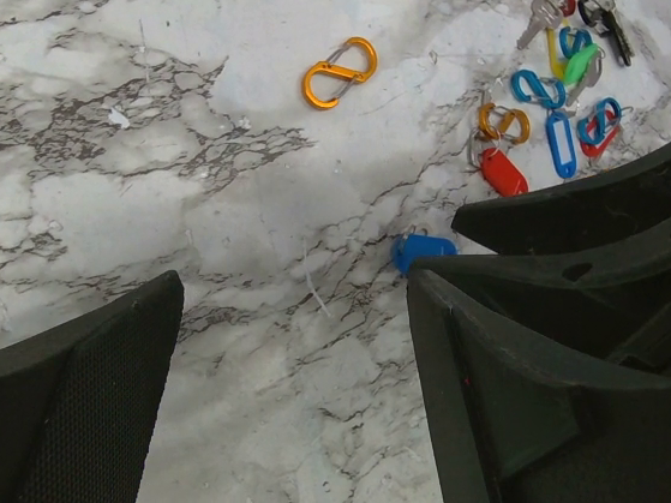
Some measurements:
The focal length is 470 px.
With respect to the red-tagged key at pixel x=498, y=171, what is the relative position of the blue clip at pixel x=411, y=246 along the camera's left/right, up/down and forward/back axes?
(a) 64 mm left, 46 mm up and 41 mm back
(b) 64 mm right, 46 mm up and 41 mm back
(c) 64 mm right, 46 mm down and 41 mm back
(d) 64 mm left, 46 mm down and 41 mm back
(d)
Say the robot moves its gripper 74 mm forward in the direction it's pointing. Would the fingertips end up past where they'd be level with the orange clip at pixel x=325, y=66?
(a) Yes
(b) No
(b)
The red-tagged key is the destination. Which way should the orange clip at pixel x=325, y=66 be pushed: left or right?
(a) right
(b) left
(a)
